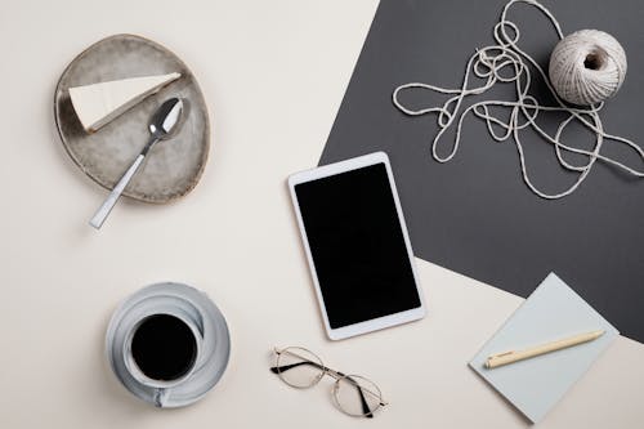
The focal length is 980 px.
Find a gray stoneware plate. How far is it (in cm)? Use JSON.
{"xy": [132, 125], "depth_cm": 112.8}
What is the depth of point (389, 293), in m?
1.177
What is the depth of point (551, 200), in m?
1.191
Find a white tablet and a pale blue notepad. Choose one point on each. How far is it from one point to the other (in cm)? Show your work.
White tablet: pixel (357, 245), depth ≈ 117.3 cm
Pale blue notepad: pixel (537, 330), depth ≈ 119.3 cm
Offset across the image ≈ 24.3 cm
Depth offset = 119.3 - 117.3 = 2.0 cm
Straight-line distance = sqrt(offset across the image^2 + depth offset^2) = sqrt(24.3^2 + 2.0^2) = 24.4 cm
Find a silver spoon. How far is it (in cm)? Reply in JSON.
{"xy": [159, 134], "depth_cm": 112.2}
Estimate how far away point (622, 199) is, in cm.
119.4
